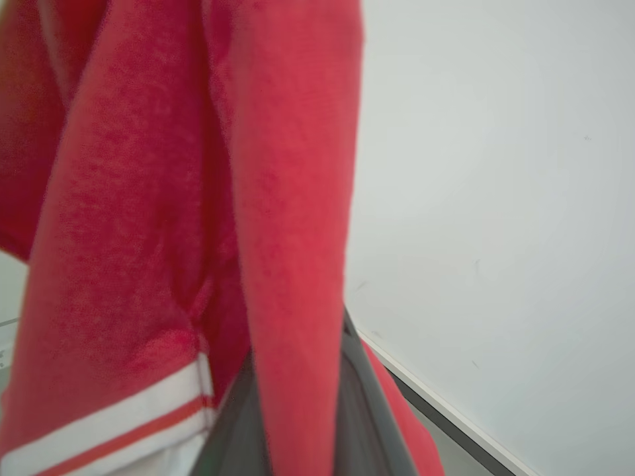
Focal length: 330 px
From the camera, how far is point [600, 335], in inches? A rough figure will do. Approximately 16in
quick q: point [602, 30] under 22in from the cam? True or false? True
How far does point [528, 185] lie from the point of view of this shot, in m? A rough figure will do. Approximately 0.42m
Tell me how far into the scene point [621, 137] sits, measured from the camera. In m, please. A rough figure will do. Approximately 0.37m
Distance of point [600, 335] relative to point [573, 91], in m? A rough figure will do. Approximately 0.31m
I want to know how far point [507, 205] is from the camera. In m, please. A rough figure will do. Approximately 0.44m
